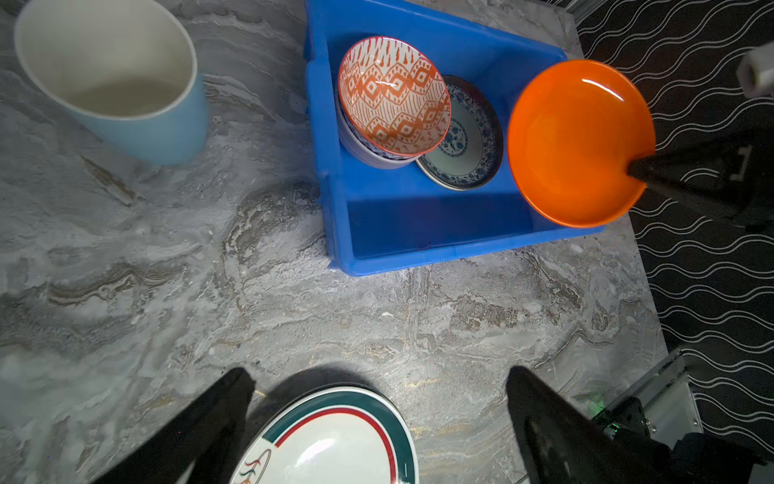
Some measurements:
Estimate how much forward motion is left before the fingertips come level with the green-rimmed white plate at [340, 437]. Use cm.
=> Around 8.9 cm to go.
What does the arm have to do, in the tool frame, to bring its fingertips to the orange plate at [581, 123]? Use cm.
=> Measured from the fingertips in the tool frame, the orange plate at [581, 123] lies 21.1 cm to the right, 5.1 cm up and 23.0 cm forward.
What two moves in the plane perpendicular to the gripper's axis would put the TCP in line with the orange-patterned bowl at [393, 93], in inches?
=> To center the orange-patterned bowl at [393, 93] on the tool axis, the gripper moves 0.8 in to the right and 3.0 in up.
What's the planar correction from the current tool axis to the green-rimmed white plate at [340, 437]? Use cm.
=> Move 3.8 cm to the left and 20.3 cm down.
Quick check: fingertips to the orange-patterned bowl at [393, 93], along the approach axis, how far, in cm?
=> That'd be 27.6 cm.
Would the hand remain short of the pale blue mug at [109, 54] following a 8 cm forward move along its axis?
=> Yes
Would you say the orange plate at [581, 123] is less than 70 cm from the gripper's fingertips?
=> Yes
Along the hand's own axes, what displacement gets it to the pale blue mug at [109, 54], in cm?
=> In the gripper's own frame, the offset from the fingertips to the pale blue mug at [109, 54] is 19.1 cm to the left, 10.3 cm up and 16.4 cm forward.
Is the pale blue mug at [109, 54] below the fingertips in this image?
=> No.
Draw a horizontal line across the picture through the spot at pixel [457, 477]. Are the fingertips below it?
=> No.
